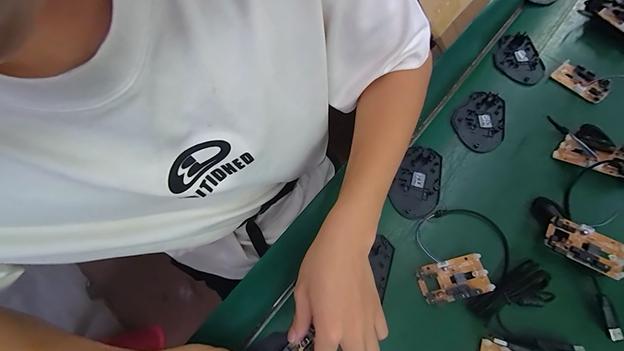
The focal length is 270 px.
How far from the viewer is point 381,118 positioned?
30.3 cm

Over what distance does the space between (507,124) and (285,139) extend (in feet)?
1.18

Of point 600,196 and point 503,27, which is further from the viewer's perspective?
point 503,27

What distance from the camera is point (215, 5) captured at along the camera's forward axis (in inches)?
6.40

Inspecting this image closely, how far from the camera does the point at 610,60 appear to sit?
478 mm

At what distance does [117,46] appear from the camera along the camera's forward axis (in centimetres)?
13.2

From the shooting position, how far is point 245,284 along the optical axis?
0.35 m

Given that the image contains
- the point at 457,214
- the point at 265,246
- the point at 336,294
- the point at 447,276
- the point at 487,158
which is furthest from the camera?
the point at 265,246

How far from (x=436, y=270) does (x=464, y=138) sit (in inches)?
8.15

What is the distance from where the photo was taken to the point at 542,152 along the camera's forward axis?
40.2cm

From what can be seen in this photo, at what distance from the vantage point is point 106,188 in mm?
188

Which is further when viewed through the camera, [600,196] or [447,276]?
[600,196]

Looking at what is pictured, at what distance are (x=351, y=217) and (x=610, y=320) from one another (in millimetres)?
320

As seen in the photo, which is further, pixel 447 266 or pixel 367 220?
pixel 447 266

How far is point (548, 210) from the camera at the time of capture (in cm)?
35.4

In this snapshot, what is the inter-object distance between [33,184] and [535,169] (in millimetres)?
542

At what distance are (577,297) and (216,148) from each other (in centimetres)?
43.8

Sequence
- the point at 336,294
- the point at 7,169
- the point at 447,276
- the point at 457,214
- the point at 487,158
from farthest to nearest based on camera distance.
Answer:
the point at 487,158 → the point at 457,214 → the point at 447,276 → the point at 336,294 → the point at 7,169

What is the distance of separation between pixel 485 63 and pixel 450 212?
296 mm

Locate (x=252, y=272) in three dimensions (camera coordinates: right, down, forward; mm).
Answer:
(-80, 128, 361)

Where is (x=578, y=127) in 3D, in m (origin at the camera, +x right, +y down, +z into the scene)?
(0.389, -0.071, 0.397)

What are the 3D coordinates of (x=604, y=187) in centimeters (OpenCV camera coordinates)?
(40.1, 1.6, 37.3)

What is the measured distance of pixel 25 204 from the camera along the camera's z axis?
0.560ft
